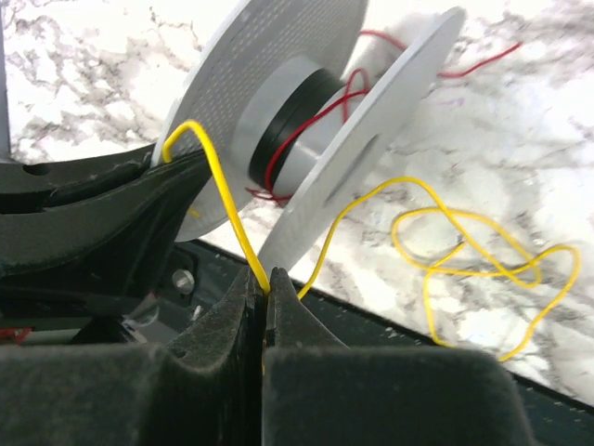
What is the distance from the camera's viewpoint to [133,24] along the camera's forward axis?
15.92 inches

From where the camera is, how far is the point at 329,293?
390 millimetres

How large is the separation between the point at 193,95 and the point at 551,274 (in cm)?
28.5

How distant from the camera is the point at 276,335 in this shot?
83 millimetres

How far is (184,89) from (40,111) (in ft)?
1.478

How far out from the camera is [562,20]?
0.262 m

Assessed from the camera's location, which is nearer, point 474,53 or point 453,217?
point 474,53

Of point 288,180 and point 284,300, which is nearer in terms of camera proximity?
point 284,300

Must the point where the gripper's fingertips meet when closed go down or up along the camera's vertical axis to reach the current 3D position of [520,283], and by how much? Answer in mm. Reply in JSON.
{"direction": "down", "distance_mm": 27}

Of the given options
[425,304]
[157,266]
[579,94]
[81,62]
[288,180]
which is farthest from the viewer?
[81,62]

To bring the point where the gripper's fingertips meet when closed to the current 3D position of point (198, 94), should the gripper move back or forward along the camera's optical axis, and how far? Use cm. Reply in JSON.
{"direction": "forward", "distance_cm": 1.9}

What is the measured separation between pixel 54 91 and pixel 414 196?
1.454ft

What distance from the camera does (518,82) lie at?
28.1 centimetres

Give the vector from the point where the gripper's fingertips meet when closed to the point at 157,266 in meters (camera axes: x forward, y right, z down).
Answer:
(0.043, -0.057, 0.001)

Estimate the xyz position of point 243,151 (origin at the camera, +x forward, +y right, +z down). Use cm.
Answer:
(21.7, -2.9, -3.8)

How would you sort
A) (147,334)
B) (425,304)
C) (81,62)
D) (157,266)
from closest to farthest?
(157,266), (425,304), (81,62), (147,334)

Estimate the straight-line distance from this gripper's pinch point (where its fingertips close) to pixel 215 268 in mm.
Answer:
306

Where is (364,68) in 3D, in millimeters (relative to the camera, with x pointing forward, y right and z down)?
(321, 53, -122)

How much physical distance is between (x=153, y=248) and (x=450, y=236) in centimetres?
23.7

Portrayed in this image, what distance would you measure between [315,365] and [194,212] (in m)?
0.204

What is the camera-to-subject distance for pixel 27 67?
490mm

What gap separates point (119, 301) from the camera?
0.167 m

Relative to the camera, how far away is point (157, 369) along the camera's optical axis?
35mm

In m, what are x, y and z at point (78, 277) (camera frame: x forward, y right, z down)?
(0.139, -0.078, 0.019)

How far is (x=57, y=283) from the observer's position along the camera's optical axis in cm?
12.5

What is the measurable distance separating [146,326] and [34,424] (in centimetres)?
53.1
